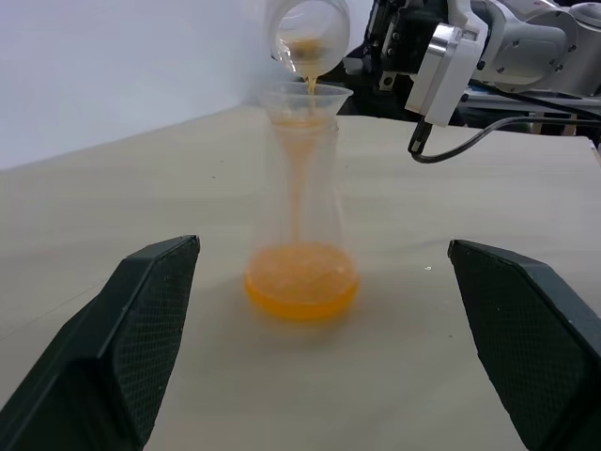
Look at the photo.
Question: What's the distance to the surface at (526, 53) from the camera position? I need it in cm.
Answer: 24.7 centimetres

Question: Does the surface at (503, 383) appear deeper in the image than the surface at (553, 29)?
Answer: no

Question: How far is it from the surface at (558, 297) over to the surface at (553, 29)? I need it in cm.
Answer: 26.0 centimetres

Question: The surface at (558, 297) — depth? I need it in cm.
Answer: 6.5 centimetres

Question: What's the distance to the surface at (515, 258) from the camera position? I need it in cm.
Answer: 7.7 centimetres

Question: So how far away from us is the surface at (130, 412) in this picture? I need it in cm.
Answer: 6.2 centimetres

Question: Check whether the distance from the camera to the surface at (539, 265) is below 20 centimetres.
Answer: yes

Question: distance the surface at (503, 383) and the surface at (526, 53)
I need it in cm.
Answer: 25.4 centimetres

